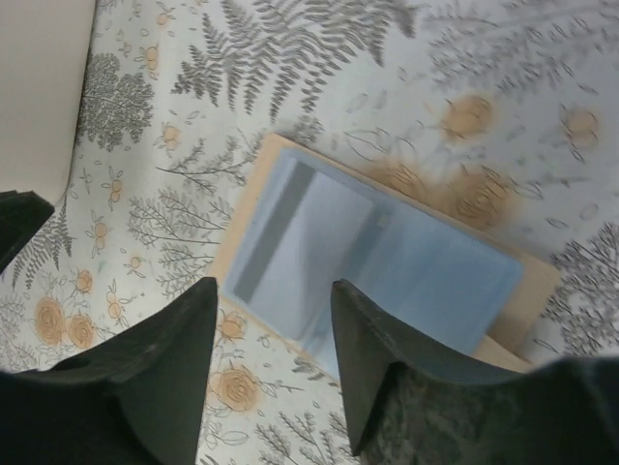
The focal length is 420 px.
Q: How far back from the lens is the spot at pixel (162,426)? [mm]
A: It's about 78 mm away.
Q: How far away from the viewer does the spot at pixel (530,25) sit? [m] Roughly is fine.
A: It's about 0.19 m away.
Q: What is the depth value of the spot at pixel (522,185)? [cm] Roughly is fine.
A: I'd estimate 19 cm.
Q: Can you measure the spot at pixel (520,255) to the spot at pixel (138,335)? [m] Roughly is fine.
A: Just about 0.17 m.
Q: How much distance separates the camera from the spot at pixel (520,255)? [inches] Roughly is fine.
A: Maybe 8 in.
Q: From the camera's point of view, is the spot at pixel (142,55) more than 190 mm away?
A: Yes.
